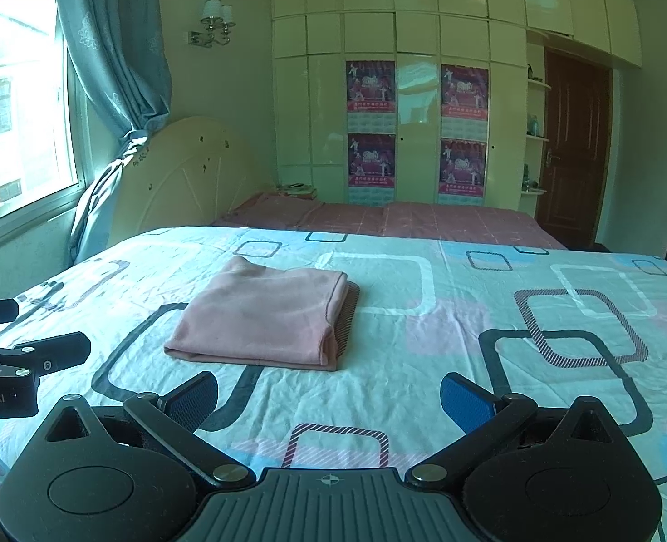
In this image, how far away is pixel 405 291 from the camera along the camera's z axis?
0.631m

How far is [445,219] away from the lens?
1.849 m

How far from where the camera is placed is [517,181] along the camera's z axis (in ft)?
8.215

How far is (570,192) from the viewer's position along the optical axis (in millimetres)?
2790

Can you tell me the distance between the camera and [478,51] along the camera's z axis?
2099 millimetres

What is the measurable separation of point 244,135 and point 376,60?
1213 mm

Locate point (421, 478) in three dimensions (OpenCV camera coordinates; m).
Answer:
(0.017, 0.038, 0.053)

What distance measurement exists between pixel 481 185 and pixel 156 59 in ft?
8.141

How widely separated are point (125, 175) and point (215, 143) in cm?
74.0

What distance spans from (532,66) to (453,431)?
11.005ft

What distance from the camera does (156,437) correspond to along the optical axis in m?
0.062

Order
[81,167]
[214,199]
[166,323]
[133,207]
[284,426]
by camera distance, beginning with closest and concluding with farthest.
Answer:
[284,426] < [166,323] < [81,167] < [133,207] < [214,199]

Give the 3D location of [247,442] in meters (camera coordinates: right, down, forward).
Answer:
(-0.093, 0.183, 0.323)

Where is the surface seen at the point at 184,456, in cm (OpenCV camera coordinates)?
(-3.1, 3.8, 5.8)

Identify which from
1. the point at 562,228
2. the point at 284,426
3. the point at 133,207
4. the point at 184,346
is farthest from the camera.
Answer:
the point at 562,228

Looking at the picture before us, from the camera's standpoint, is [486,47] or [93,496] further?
[486,47]

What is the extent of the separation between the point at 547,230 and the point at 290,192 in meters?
2.560

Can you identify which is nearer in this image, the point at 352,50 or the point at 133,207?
the point at 133,207

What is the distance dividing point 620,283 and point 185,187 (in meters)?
1.758

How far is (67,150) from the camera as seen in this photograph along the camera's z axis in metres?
0.924

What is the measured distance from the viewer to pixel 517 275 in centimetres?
68.7

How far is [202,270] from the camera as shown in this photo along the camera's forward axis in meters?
0.725

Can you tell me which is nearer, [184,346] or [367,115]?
[184,346]
